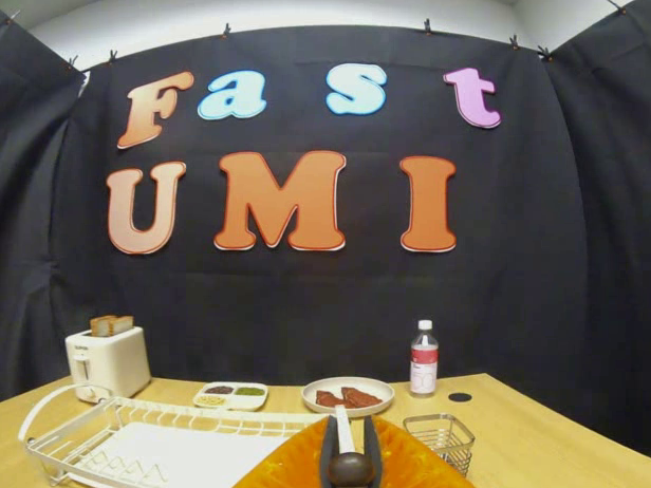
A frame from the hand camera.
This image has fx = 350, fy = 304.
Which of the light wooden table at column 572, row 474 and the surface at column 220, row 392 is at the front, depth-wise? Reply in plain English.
The light wooden table at column 572, row 474 is closer.
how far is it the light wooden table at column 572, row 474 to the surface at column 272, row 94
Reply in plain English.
Roughly 122.1 cm.
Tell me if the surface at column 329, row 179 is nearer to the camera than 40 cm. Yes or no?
no
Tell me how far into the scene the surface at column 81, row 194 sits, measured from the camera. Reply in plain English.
93.6 cm from the camera.
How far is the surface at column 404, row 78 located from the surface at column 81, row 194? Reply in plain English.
Approximately 112.8 cm.
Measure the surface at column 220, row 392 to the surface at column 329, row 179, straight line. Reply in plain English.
approx 66.6 cm
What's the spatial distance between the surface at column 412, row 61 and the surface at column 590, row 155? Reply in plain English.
Roughly 68.0 cm in a straight line.
